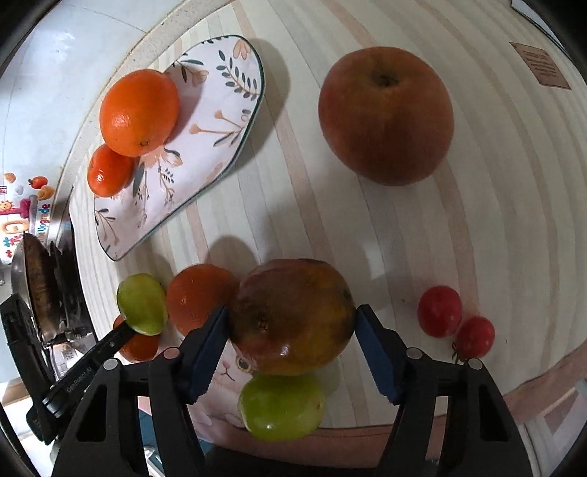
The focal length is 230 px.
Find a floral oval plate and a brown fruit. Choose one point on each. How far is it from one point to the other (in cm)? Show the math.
Floral oval plate: pixel (219, 78), depth ≈ 14.4 cm
Brown fruit: pixel (292, 310), depth ≈ 9.1 cm
Offset in the image plane ≈ 18.0 cm
Depth offset = 14.4 - 9.1 = 5.3 cm
Distance = sqrt(offset in the image plane^2 + depth offset^2) = sqrt(18.0^2 + 5.3^2) = 18.8 cm
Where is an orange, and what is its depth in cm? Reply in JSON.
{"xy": [202, 287], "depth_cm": 12.3}
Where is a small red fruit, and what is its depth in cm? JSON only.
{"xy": [441, 307], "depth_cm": 9.3}
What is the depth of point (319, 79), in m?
0.125
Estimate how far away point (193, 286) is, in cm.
12.2
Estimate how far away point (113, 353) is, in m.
0.146
